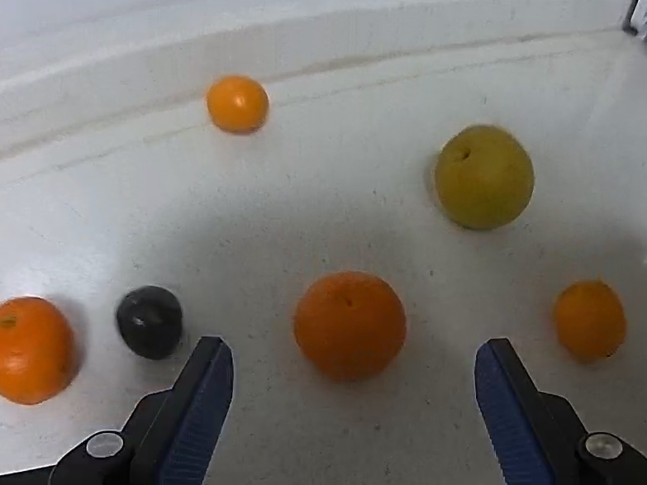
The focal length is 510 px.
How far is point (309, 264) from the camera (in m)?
0.224
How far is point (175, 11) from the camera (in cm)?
26.6
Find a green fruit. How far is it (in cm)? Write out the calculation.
Position in the image: (485, 169)
Edge pixels: (484, 126), (484, 229)
Apparent size = 229 - 126 = 103 px
True size: about 4.8 cm
Distance = focal length * true size / apparent size = 510 * 4.8 / 103 = 23.8 cm
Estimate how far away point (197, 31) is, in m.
0.274
